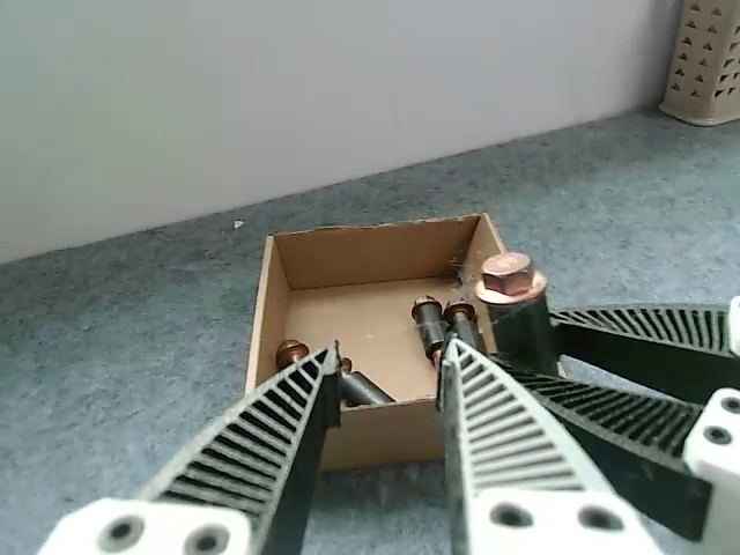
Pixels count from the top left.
quick q: point (513, 426) farther from cam than point (503, 279)? (yes/no)
=> No
Given point (276, 355) and point (454, 98), return the one closer to the camera.
=> Point (276, 355), it seems.
Work out how far point (276, 355) is from point (513, 426). Round it.
=> 24 cm or so.
What's the distance from my viewpoint to point (333, 177)? Round it.
=> Roughly 52 cm.
What's the camera depth reading for point (725, 471)? Round it.
=> 10 cm from the camera.
Find the distance between point (618, 185) and the camera. Round it.
=> I'd estimate 48 cm.
what's the real distance point (503, 279) to point (333, 177)
Round it.
=> Around 39 cm.
